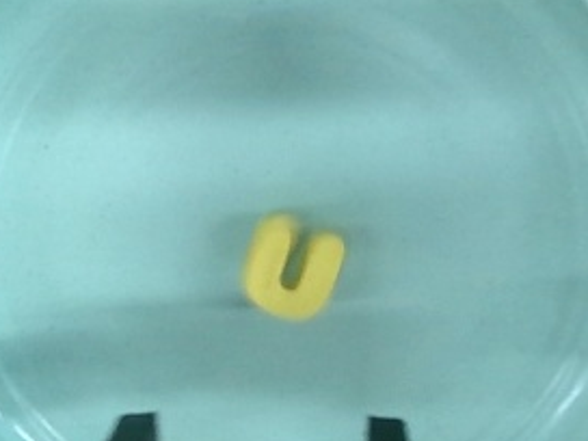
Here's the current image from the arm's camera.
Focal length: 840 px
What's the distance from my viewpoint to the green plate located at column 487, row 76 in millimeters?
210
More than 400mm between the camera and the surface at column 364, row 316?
No
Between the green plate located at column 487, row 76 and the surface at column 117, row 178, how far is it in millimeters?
99
